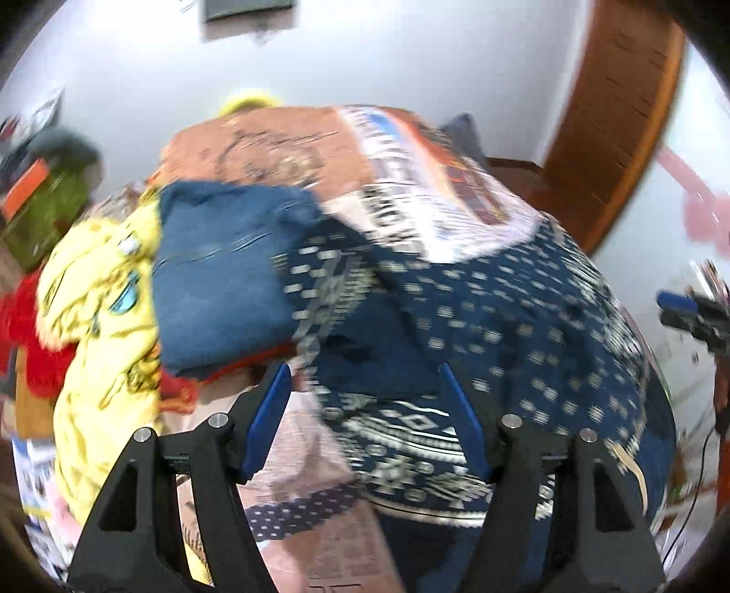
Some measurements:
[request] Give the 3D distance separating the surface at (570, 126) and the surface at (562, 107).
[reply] roughly 166 mm
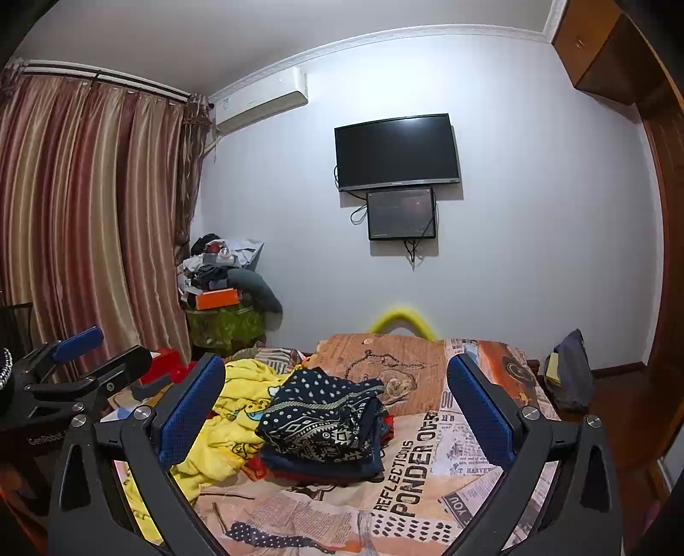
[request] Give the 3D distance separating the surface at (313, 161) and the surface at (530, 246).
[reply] roughly 1493 mm
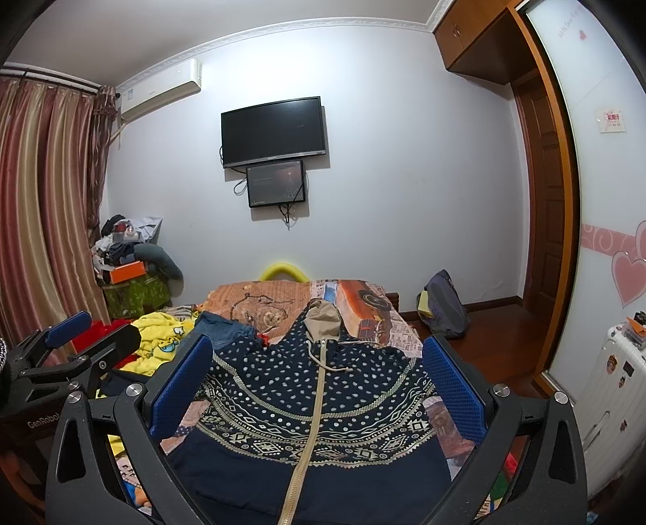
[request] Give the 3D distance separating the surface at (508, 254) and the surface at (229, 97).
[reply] roughly 2656 mm
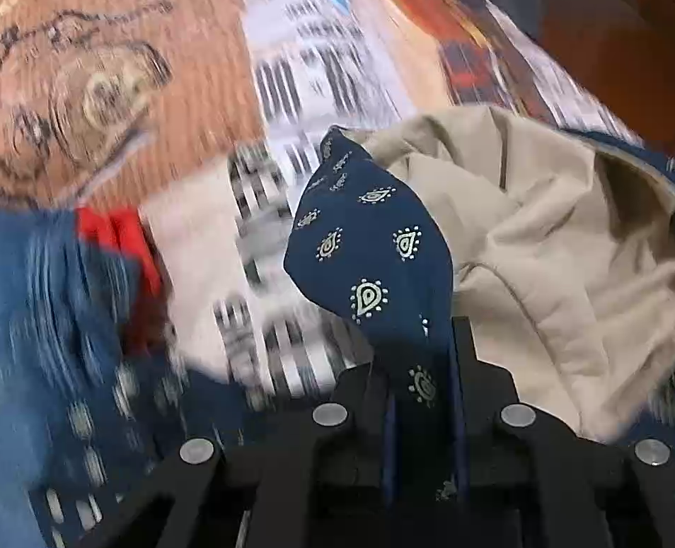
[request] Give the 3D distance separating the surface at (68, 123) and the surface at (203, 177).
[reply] roughly 163 mm
